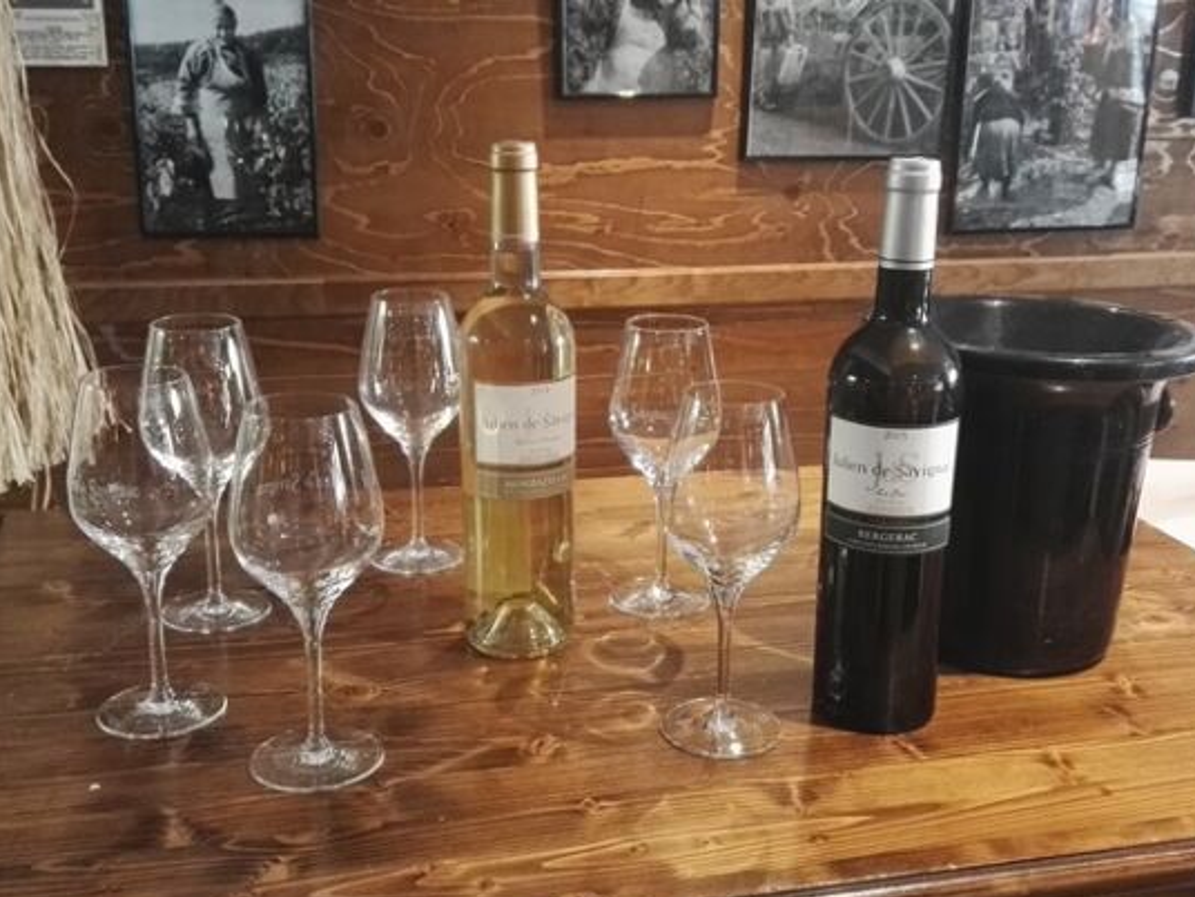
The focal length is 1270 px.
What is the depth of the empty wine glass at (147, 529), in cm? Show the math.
Edge pixels: (133, 365), (154, 740)
True size ≈ 20.8 cm
Apparent size = √((154 − 133)² + (740 − 365)²) = 376 px
Depth = focal length × true size ÷ apparent size = 1270 × 20.8 ÷ 376 = 70.3 cm
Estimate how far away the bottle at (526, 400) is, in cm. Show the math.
Edge pixels: (519, 142), (519, 658)
True size ≈ 32.6 cm
Apparent size = 658 − 142 = 516 px
Depth = focal length × true size ÷ apparent size = 1270 × 32.6 ÷ 516 = 80.2 cm
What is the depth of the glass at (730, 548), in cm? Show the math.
Edge pixels: (737, 380), (727, 759)
True size ≈ 21.0 cm
Apparent size = √((737 − 727)² + (759 − 380)²) = 379 px
Depth = focal length × true size ÷ apparent size = 1270 × 21.0 ÷ 379 = 70.4 cm
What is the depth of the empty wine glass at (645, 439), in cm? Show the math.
Edge pixels: (667, 313), (653, 620)
True size ≈ 21.4 cm
Apparent size = √((667 − 653)² + (620 − 313)²) = 307 px
Depth = focal length × true size ÷ apparent size = 1270 × 21.4 ÷ 307 = 88.5 cm
